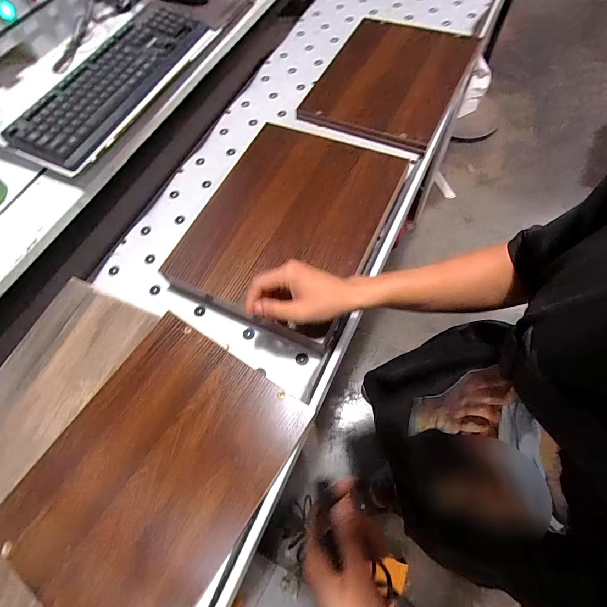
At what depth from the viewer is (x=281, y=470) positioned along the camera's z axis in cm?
48.0

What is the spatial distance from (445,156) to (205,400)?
1838mm

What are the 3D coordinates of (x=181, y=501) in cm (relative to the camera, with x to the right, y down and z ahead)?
(-16.5, 26.8, 46.3)

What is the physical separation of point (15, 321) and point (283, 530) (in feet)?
3.485

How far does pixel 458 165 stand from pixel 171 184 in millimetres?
1636

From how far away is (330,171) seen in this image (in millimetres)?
613

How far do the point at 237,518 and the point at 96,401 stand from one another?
0.898 ft

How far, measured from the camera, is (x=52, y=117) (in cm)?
54.4

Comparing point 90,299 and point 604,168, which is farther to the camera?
point 604,168

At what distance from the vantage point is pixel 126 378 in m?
0.532

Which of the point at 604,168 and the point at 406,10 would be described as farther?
the point at 604,168

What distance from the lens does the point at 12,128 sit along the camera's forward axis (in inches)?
20.78

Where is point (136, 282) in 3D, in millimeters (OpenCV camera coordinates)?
(-307, -38, 619)

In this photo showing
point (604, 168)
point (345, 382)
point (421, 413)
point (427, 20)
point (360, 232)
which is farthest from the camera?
point (604, 168)

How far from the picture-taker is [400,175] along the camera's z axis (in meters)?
0.594

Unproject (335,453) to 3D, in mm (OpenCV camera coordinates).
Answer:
(124, 587, 1343)

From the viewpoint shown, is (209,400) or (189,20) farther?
(189,20)

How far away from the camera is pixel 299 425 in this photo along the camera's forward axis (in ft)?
1.639

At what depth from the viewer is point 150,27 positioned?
2.120 feet

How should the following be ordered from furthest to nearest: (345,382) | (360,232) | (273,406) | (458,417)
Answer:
(345,382) → (360,232) → (273,406) → (458,417)

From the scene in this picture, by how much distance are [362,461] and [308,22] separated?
1.454m

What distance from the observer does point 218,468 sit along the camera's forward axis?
0.480m

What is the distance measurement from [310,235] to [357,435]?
105.5cm
